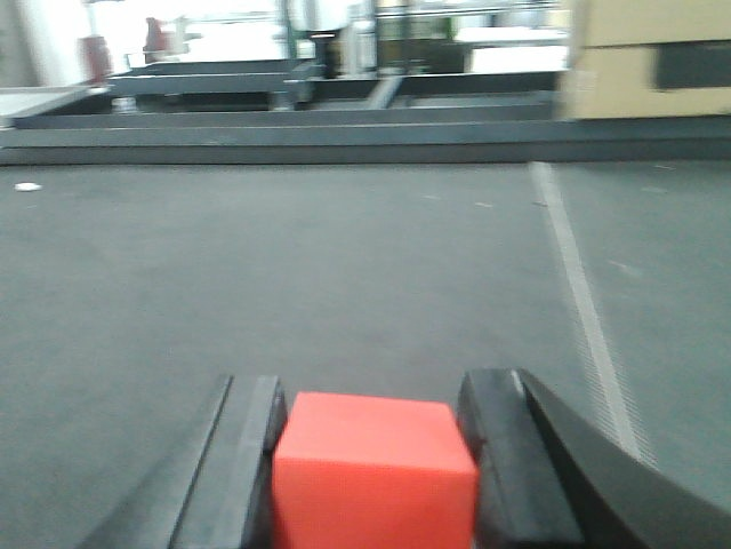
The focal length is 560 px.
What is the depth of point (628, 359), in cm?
55.3
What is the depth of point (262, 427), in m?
0.095
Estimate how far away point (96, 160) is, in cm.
122.6
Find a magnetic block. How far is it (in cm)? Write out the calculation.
Position in the image: (374, 469)
Opposite edges: (272, 470), (478, 470)
Size in pixels = 478 - 272 = 206 px
Physical size ~ 3.3 cm
Depth = focal length * physical size / size in pixels = 560 * 3.3 / 206 = 9.0 cm
